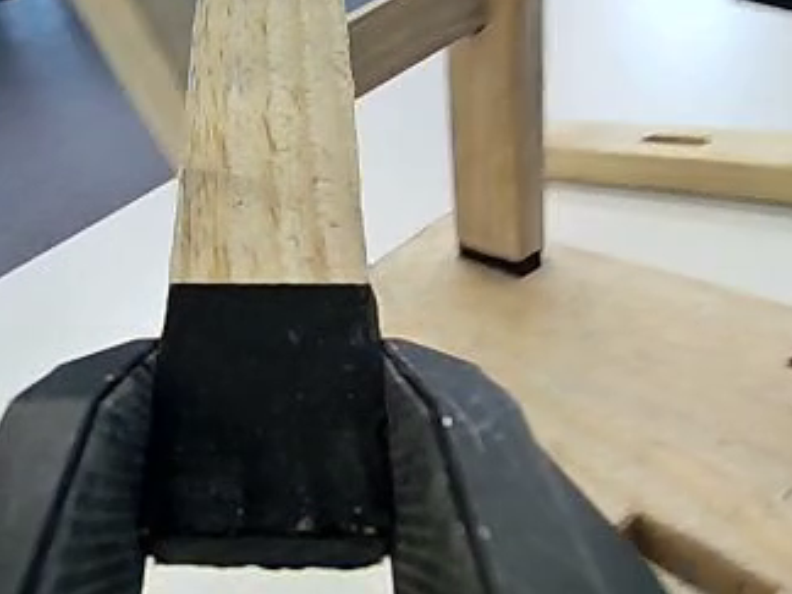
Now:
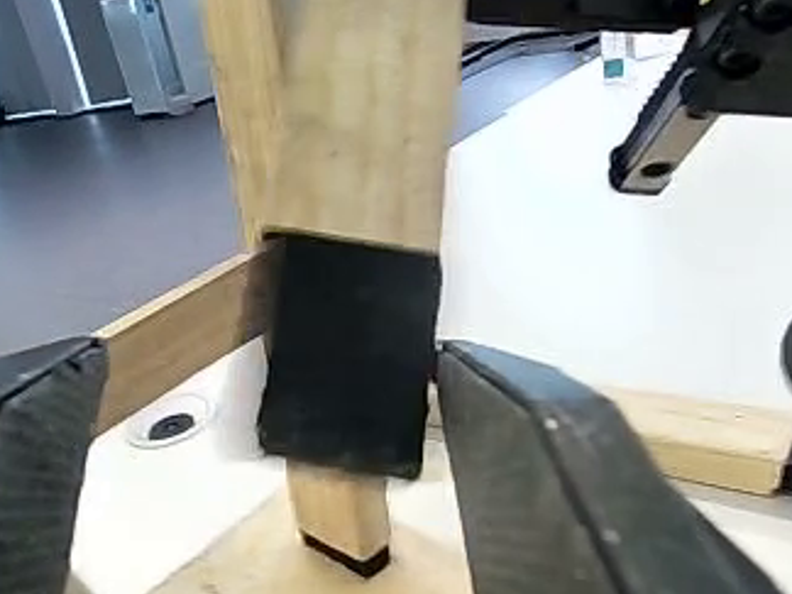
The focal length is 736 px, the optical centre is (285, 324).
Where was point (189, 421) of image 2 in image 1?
hidden
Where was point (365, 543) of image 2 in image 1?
[522, 246]
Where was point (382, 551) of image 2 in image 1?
[535, 255]
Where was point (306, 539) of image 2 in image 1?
[463, 251]
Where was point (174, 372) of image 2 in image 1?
[379, 66]
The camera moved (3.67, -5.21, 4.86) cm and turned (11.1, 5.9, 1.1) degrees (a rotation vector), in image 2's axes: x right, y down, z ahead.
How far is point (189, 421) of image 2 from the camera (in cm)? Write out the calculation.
Match in image 1: hidden, so can't triangulate
Depth by eye ≈ 43.6 cm
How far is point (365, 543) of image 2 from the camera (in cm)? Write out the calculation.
Match in image 1: (522, 246)
Lens distortion: small
Without the rotation = (522, 246) rotated by (-11.1, -5.9, -1.1) degrees = (440, 386)
Disparity in y = 386 - 543 = -157 px
Pixels from centre = 386 - 324 = 62 px
Depth = (focal length * move down - pixels from centre * move ahead) / disparity = (736 * (-5.21) - 62 * 4.86) / (-157) = (-3834.56 - 301.32) / (-157) = -4135.88 / (-157) = 26.3 cm
